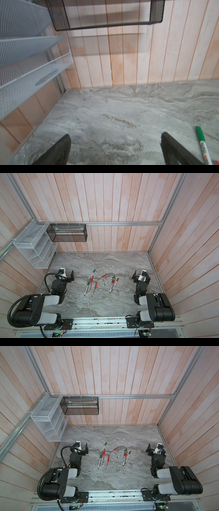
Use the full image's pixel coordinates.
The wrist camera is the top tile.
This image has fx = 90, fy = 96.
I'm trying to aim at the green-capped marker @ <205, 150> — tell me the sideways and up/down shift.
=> right: 8 inches, down: 5 inches
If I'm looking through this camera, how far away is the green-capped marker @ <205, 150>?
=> approx. 8 inches
